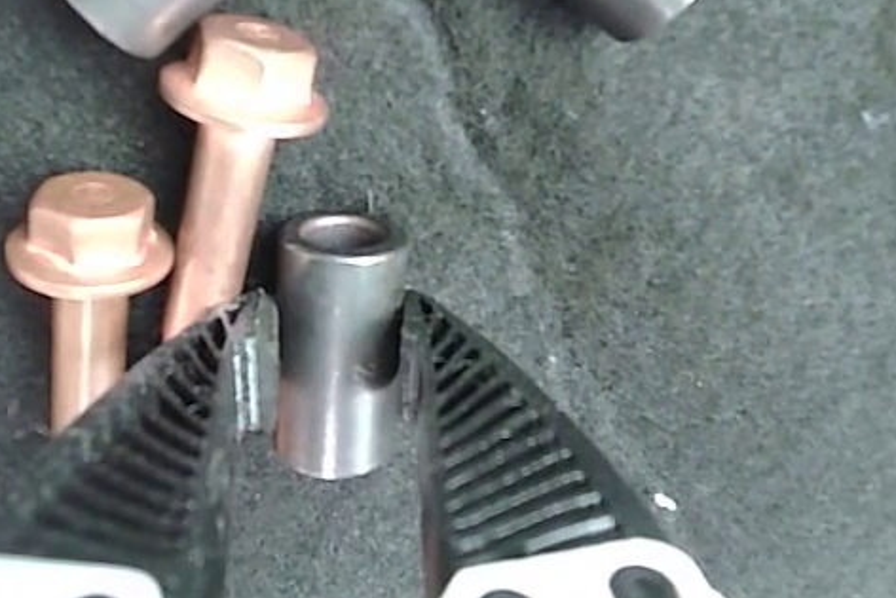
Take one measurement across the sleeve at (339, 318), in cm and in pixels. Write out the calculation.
True size ≈ 3.9 cm
Endpoints: (330, 479), (345, 214)
Size in the image = √((345 − 330)² + (479 − 214)²) = 265 px
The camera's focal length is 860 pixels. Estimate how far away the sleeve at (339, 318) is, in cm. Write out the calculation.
Depth = focal length × true size / size in the image = 860 × 3.9 / 265 = 12.7 cm
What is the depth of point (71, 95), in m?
0.123
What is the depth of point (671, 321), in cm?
14.0
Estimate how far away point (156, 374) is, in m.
0.108
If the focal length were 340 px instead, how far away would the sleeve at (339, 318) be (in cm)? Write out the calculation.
Depth = focal length × true size / size in the image = 340 × 3.9 / 265 = 5.0 cm
